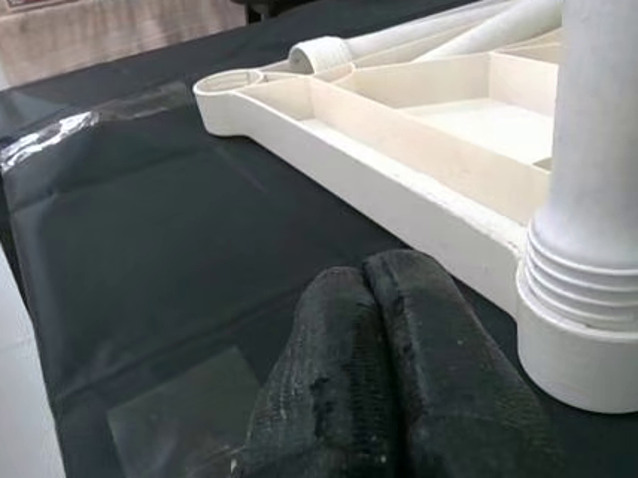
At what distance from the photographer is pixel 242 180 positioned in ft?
1.193

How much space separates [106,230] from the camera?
0.340m

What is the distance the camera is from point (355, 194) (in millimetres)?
308

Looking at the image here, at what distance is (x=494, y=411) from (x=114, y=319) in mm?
236

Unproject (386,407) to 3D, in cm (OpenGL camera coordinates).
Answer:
(0.7, -1.8, -6.7)

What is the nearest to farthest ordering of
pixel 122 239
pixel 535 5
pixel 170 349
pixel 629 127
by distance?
pixel 629 127 < pixel 170 349 < pixel 122 239 < pixel 535 5

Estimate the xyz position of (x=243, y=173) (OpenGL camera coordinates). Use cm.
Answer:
(-4.6, 4.0, -37.1)

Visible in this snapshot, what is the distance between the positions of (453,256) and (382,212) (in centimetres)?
5.2

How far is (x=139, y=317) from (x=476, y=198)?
0.550ft

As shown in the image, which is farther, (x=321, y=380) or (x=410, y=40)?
(x=410, y=40)

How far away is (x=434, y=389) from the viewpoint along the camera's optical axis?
65 millimetres

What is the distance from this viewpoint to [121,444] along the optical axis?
0.212 meters

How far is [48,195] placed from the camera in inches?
15.37

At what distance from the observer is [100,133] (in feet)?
1.519

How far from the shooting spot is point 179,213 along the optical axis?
0.342 metres

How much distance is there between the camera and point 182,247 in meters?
0.311

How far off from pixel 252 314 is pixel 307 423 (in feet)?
0.642

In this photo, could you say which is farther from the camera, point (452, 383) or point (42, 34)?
point (42, 34)

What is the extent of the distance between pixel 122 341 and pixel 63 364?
2.5 cm

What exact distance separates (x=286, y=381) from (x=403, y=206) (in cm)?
20.8

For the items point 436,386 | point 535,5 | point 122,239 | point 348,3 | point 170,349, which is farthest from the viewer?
point 348,3

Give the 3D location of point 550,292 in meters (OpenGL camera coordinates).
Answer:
(0.070, -0.016, -0.181)

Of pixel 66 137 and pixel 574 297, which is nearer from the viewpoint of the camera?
pixel 574 297
